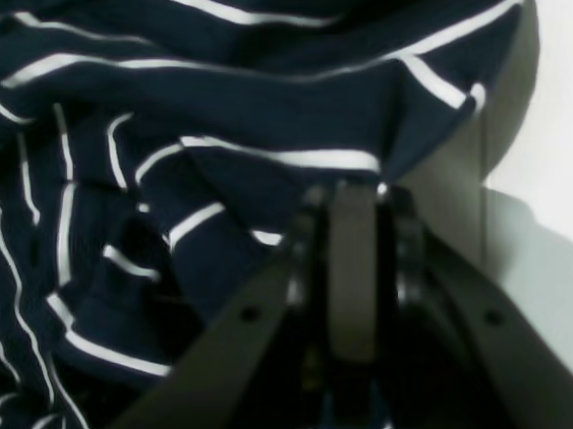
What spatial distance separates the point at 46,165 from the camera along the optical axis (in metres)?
0.22

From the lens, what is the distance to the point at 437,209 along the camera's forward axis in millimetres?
154

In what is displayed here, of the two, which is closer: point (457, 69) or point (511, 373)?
point (511, 373)

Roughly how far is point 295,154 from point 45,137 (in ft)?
0.39

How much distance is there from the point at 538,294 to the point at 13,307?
216mm

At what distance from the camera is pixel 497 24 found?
0.399 feet

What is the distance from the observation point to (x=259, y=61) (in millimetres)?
151

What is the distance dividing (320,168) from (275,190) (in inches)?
0.63

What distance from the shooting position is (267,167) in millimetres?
149

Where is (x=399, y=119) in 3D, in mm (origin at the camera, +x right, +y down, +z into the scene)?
(27, -22, 131)

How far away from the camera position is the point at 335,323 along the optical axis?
0.09 meters

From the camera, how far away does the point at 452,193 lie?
151 millimetres

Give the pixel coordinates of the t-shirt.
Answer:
[155,162]

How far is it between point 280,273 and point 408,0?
76 millimetres

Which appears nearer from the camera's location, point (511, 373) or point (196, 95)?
point (511, 373)

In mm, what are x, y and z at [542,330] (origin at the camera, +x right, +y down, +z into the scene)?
(71, 32, 144)

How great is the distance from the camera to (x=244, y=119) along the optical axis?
14.8cm

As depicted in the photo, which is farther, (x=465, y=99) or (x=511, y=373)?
(x=465, y=99)
